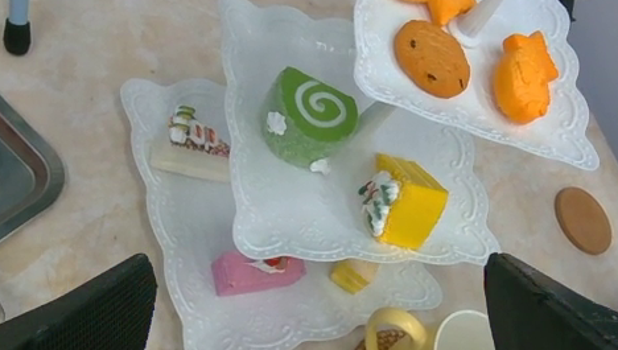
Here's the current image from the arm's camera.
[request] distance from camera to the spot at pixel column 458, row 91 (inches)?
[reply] Approximately 11.0in.
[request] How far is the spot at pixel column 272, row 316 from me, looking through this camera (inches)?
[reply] Approximately 17.7in.
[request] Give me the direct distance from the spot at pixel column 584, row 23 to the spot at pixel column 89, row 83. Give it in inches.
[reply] Approximately 30.7in.
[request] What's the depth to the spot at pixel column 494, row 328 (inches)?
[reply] Approximately 5.5in.
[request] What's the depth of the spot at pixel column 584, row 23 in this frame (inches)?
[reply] Approximately 36.0in.
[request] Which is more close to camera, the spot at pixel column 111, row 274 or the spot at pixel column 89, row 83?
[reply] The spot at pixel column 111, row 274.
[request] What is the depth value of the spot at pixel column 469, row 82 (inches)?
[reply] Approximately 11.6in.
